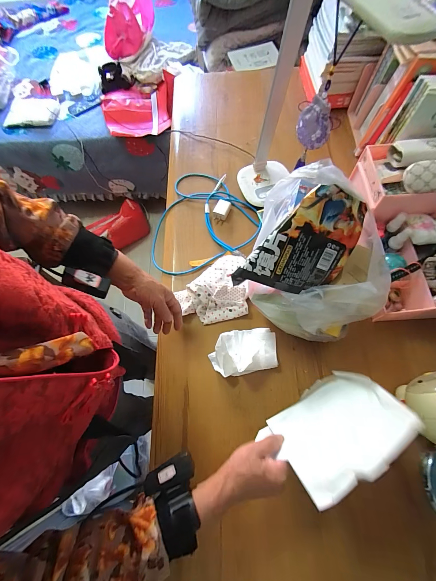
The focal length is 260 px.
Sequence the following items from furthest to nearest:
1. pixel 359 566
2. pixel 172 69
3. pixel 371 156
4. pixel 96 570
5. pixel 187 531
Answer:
pixel 172 69
pixel 371 156
pixel 359 566
pixel 187 531
pixel 96 570

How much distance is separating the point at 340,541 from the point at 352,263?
1.556 feet

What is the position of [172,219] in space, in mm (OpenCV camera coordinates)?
(-128, -202, 726)

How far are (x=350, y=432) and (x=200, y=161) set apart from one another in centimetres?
79.8

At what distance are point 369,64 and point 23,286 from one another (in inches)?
39.63

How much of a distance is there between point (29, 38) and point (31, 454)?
83.27 inches

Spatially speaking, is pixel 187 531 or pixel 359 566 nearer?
pixel 187 531

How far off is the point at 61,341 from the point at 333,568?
553 mm

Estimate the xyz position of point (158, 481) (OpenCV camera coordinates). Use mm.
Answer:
(-81, 262, 352)

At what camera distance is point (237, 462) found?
1.191 feet

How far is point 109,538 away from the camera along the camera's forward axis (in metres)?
0.303

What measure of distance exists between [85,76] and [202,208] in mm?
1207

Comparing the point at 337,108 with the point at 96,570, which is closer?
the point at 96,570

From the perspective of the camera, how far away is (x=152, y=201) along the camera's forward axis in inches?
61.83

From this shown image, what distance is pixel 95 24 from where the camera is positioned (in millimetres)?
1460

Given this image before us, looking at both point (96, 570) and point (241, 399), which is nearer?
point (96, 570)

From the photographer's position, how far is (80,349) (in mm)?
260

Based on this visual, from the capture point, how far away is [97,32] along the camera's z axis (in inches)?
56.68

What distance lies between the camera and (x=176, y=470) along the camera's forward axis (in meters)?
0.358

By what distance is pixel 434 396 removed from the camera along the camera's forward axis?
416 mm

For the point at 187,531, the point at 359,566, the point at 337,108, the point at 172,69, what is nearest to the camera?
the point at 187,531

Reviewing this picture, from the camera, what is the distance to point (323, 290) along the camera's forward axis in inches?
17.07

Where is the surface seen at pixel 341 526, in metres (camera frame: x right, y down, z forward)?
(0.211, 0.405, 0.440)
